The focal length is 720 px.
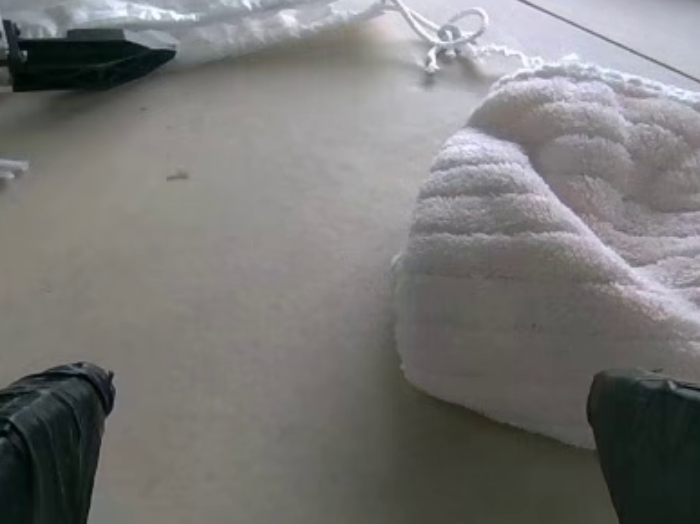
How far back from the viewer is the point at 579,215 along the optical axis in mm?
212

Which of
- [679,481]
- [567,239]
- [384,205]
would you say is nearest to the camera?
[679,481]

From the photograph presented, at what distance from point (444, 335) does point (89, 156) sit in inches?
6.80

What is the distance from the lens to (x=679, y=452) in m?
0.081

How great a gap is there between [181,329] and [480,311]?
0.093 meters

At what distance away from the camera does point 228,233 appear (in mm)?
256

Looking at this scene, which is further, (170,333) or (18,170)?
(18,170)

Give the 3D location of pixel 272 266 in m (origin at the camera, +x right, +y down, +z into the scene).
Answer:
(-0.027, 0.002, 0.245)

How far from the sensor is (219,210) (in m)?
0.265

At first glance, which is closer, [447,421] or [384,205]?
[447,421]

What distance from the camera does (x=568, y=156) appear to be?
0.225 meters

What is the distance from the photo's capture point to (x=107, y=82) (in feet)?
1.043

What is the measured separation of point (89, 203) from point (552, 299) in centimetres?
17.4

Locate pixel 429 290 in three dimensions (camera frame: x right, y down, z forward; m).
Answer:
(0.021, 0.008, 0.198)

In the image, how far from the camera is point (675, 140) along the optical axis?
0.746ft

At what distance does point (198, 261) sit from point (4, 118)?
0.437 ft

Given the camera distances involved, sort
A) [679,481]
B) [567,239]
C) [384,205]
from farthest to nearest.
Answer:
[384,205], [567,239], [679,481]

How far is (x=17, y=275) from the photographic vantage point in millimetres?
239

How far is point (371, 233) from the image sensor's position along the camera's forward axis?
10.11 inches

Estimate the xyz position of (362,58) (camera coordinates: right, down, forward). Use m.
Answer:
(0.005, -0.094, 0.342)

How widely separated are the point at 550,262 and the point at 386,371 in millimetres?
58

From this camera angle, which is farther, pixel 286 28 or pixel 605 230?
pixel 286 28

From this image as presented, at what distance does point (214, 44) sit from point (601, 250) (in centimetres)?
21.8
